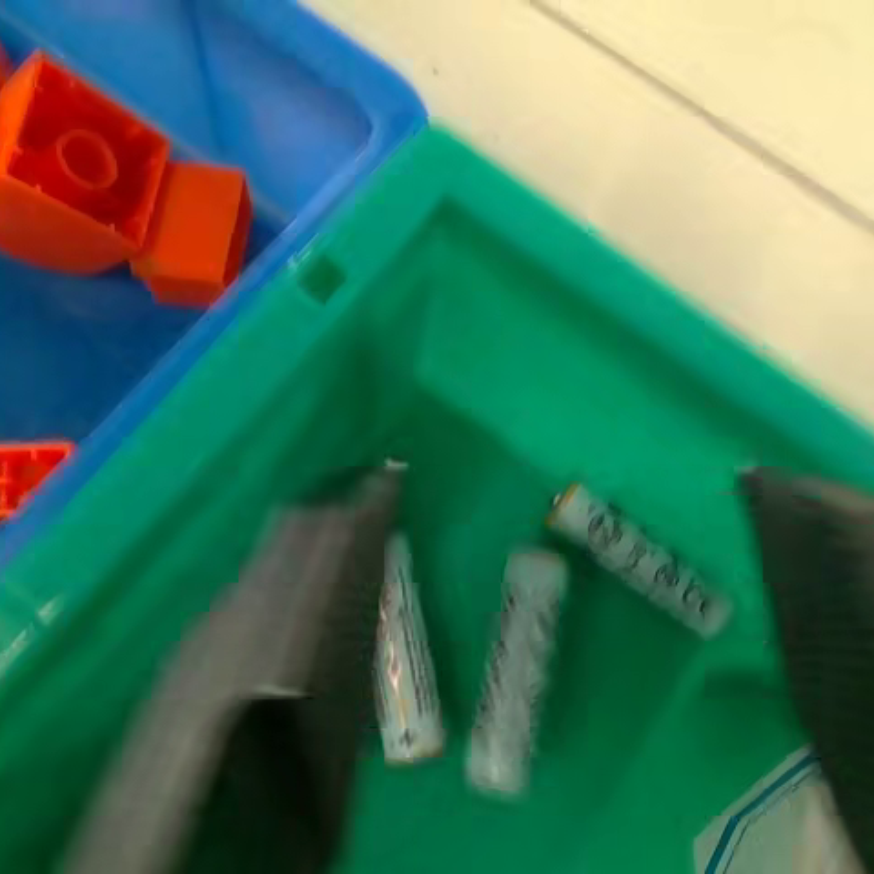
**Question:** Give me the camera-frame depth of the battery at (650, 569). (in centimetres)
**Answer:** 17.7 cm.

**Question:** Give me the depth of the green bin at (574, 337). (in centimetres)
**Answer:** 13.1 cm.

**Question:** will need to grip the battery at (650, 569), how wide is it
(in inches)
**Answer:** 0.5 in.

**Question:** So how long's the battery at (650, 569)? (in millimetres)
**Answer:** 52 mm.

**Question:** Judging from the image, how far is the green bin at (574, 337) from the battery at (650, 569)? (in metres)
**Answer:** 0.073 m.

